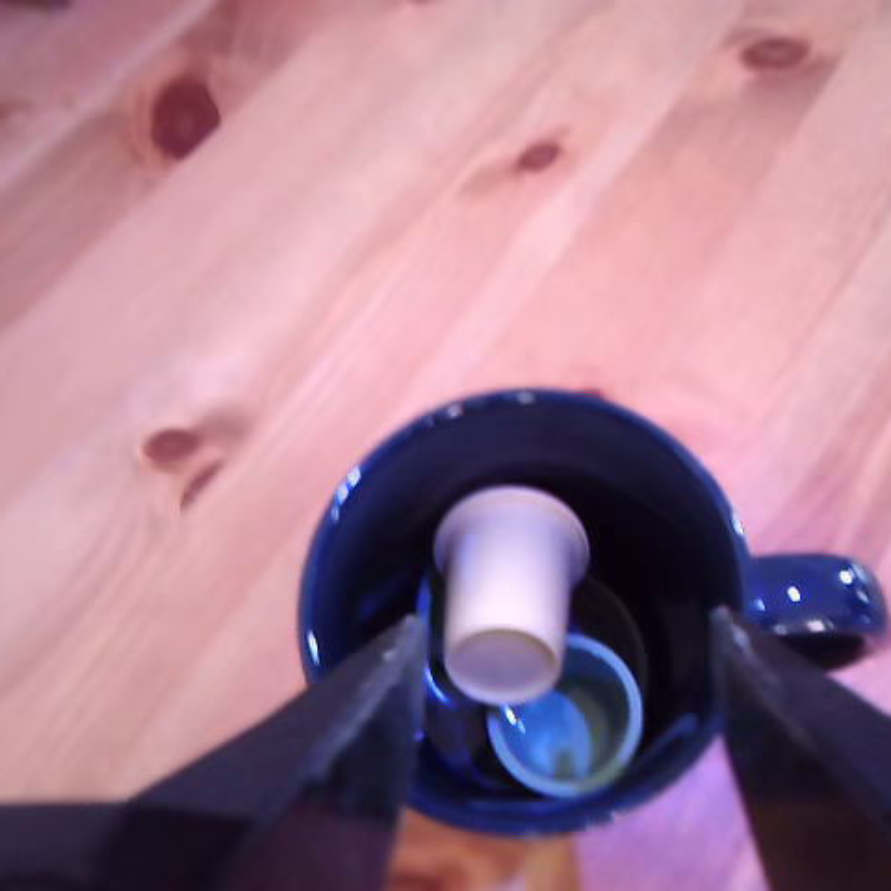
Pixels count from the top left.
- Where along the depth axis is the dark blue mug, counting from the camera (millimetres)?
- 180 mm, roughly.
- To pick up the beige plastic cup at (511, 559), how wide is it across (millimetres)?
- That'd be about 26 mm.
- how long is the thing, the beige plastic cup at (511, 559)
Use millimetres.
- 47 mm, roughly.
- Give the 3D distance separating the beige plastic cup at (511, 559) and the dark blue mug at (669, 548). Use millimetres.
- Estimated: 34 mm.
